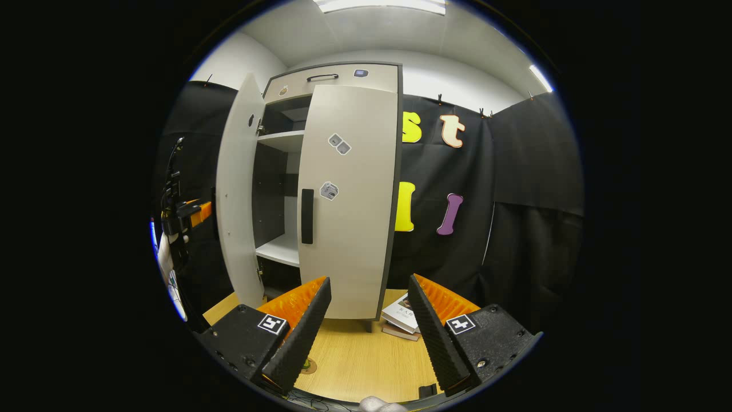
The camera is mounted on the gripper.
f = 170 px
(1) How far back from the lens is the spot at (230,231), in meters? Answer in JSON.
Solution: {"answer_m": 0.409}
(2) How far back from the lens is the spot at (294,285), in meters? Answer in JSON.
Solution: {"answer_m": 0.630}
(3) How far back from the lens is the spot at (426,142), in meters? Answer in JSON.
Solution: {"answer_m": 0.910}
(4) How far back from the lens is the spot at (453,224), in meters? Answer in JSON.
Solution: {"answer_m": 1.008}
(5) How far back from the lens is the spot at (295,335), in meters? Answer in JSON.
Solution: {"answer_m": 0.064}
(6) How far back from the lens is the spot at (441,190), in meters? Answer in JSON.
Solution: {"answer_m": 0.968}
